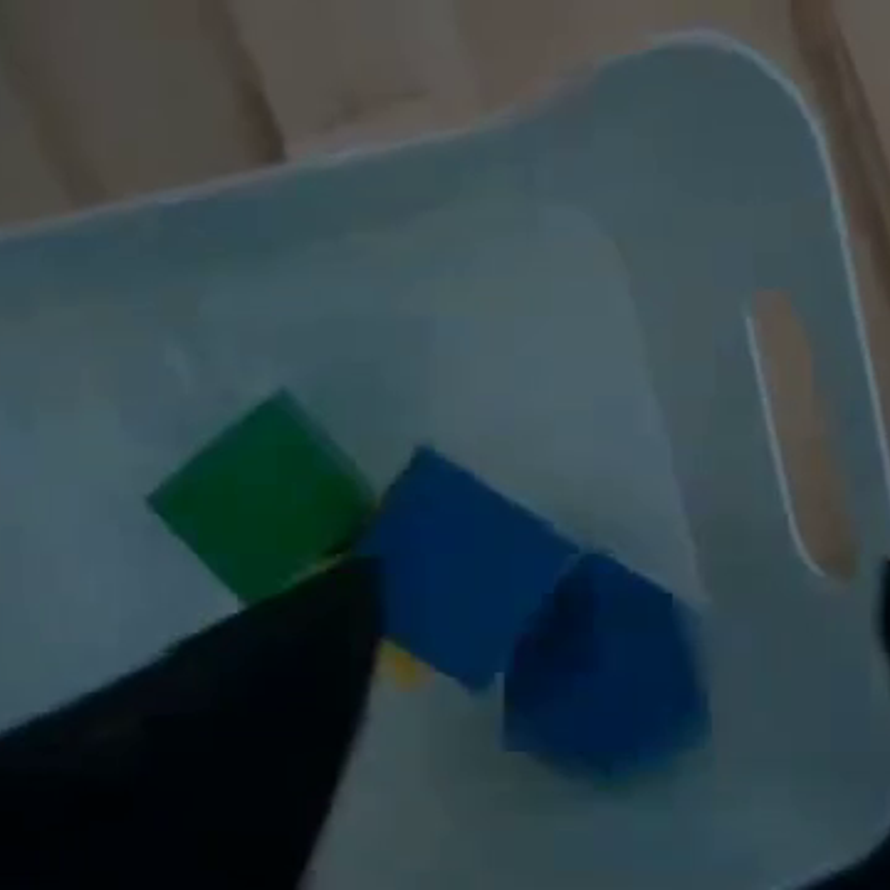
Is the pointing axis of your fingers within 0.04 meters of the green cube? Reply YES or NO.
NO
How far away along the pointing direction is the green cube from the gripper fingertips?
0.049 meters
